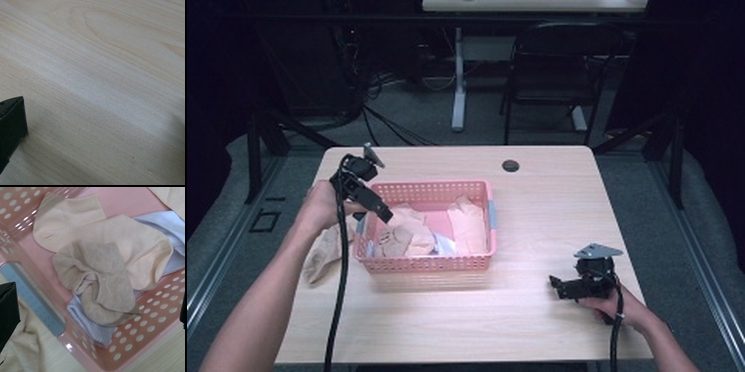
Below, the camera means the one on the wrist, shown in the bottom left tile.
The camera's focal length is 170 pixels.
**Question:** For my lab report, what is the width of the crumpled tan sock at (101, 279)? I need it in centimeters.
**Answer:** Roughly 7.1 cm.

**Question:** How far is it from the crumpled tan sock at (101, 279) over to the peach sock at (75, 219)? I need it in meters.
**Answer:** I'd say 0.088 m.

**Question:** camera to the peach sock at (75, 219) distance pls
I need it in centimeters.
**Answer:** It's 22.0 cm away.

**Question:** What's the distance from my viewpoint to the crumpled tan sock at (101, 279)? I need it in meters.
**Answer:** 0.201 m from the camera.

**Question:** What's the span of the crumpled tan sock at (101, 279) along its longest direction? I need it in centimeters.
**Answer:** I make the crumpled tan sock at (101, 279) about 11.5 cm.

